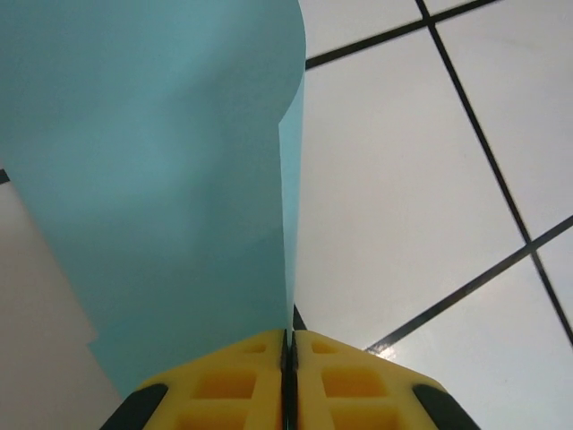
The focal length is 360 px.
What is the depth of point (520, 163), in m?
0.146
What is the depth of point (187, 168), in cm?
11.0
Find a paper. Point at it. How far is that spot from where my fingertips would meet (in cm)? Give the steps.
Where the fingertips would meet: pixel (290, 346), depth ≈ 9.4 cm
Paper: pixel (149, 136), depth ≈ 10.7 cm
Ahead = object depth - fingertip depth = 10.7 - 9.4 = 1.3 cm
Right of the fingertips ≈ -4.2 cm
Down from the fingertips ≈ -5.9 cm
Straight-line distance = sqrt(ahead^2 + right^2 + down^2) = sqrt(1.3^2 + (-4.2)^2 + (-5.9)^2) = 7.4 cm
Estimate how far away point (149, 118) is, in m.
0.107
